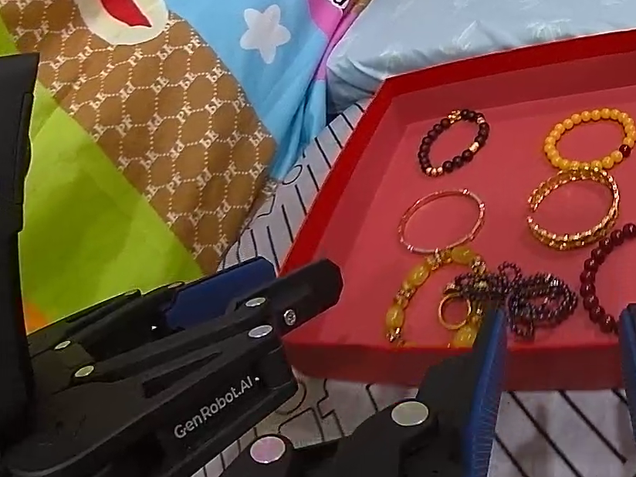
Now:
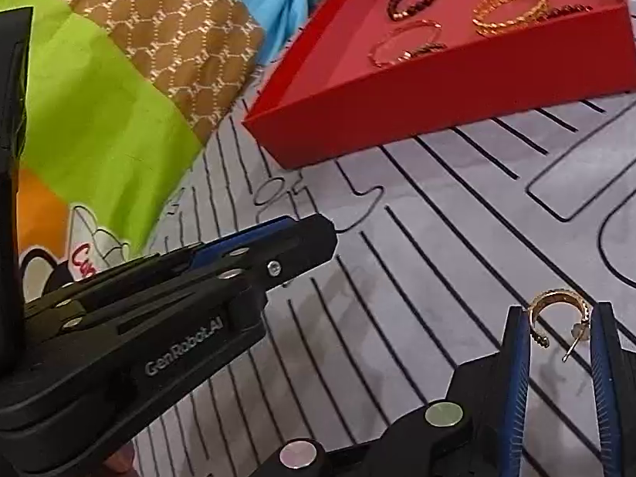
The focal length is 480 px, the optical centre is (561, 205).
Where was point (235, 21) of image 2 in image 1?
[242, 131]
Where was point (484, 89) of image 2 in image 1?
[554, 376]
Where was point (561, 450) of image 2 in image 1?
out of view
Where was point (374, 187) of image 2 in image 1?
hidden
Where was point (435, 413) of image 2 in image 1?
on the gripper
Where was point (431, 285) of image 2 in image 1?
out of view
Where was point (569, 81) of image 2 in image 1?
out of view
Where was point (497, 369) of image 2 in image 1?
on the gripper
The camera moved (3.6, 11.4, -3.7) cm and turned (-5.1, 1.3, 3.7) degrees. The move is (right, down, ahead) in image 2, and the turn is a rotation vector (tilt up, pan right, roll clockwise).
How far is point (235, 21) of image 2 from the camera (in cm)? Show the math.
Same point in image 1: (242, 131)
Lens distortion: too large to triangulate
Depth: about 39.6 cm
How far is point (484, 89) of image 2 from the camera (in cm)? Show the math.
Same point in image 1: (554, 376)
Lens distortion: too large to triangulate
Depth: about 23.6 cm
